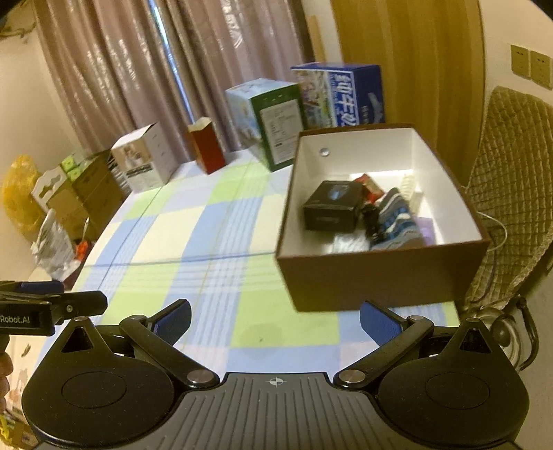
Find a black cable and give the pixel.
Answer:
(372, 217)

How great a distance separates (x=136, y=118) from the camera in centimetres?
139.9

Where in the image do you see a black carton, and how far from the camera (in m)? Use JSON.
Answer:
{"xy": [331, 207], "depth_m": 0.369}

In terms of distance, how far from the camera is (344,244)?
15.09 inches

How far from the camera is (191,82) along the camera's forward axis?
126.9cm

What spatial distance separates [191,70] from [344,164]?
49.00 inches

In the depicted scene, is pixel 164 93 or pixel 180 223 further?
pixel 164 93

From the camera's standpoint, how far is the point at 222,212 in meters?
0.563

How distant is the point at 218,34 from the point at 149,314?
4.791ft

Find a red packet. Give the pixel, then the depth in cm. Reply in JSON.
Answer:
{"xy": [372, 183], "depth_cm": 45.4}

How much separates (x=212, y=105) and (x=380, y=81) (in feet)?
3.923

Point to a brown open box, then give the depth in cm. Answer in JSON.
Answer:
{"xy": [380, 277], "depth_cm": 26.6}

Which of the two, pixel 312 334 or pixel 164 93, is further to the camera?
pixel 164 93

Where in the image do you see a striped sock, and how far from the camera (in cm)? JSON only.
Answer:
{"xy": [397, 217], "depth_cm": 34.5}

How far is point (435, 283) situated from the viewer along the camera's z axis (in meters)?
0.263

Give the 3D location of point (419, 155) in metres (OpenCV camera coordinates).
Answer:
(0.283, -0.165, 0.436)

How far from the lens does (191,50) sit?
113.7 cm

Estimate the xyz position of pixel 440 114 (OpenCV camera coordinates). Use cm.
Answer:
(51.9, -39.5, 62.7)

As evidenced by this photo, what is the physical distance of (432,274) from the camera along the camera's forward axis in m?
0.253

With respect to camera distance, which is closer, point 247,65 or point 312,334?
point 312,334

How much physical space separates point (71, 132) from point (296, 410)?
90.91 inches

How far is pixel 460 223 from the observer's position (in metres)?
0.284
